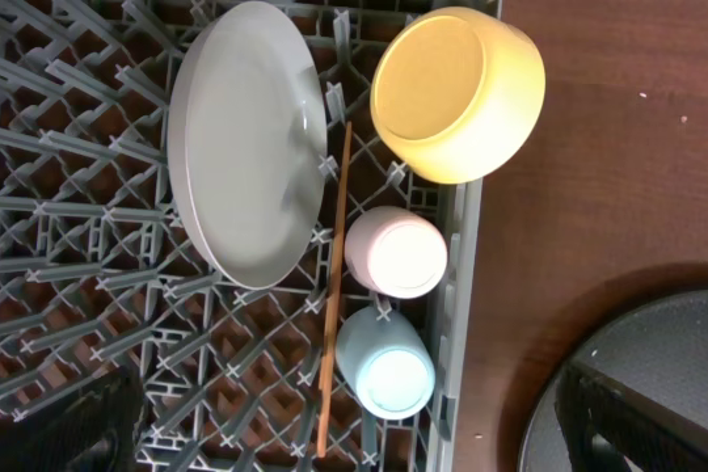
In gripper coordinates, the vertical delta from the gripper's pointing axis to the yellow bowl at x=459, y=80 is 44mm up.
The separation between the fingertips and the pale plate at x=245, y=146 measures 233mm.
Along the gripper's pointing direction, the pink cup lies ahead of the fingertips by 190mm.
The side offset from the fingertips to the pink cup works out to 29mm right.
